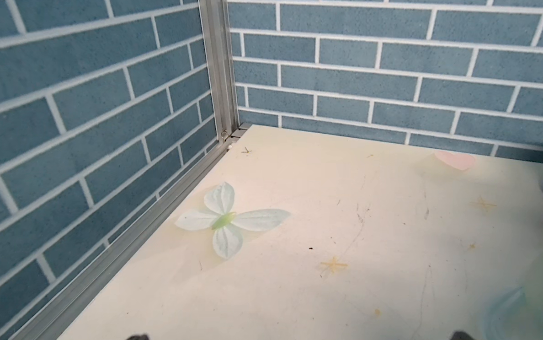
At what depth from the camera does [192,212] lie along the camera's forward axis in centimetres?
34.7

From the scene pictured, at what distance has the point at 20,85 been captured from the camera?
26.2 centimetres

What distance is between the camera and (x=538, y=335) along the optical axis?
212 mm

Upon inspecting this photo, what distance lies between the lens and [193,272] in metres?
0.28

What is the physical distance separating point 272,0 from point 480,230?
38.8 cm

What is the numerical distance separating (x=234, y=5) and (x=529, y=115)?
447 mm

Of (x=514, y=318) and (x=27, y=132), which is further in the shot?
(x=27, y=132)

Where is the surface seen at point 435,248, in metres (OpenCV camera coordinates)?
(0.158, 0.071, 0.283)

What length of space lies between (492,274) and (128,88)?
0.41 m

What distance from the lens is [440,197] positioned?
0.34 meters

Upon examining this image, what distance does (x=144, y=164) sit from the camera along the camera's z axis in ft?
1.33

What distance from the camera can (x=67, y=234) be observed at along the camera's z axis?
1.051ft

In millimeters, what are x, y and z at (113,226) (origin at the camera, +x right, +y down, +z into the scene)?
(-179, 60, 371)

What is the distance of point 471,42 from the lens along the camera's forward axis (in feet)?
1.21

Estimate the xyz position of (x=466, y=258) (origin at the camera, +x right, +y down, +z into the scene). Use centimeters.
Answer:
(18.2, 7.7, 27.2)

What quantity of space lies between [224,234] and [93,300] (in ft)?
0.38

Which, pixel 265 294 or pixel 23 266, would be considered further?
pixel 23 266

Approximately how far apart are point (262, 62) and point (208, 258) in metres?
0.32

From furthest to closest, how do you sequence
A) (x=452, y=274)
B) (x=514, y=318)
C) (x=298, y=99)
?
1. (x=298, y=99)
2. (x=452, y=274)
3. (x=514, y=318)

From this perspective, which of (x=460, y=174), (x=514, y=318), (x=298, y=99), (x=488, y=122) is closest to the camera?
(x=514, y=318)

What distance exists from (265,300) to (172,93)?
29.9cm

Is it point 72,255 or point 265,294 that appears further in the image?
point 72,255

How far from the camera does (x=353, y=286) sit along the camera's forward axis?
25.7 cm
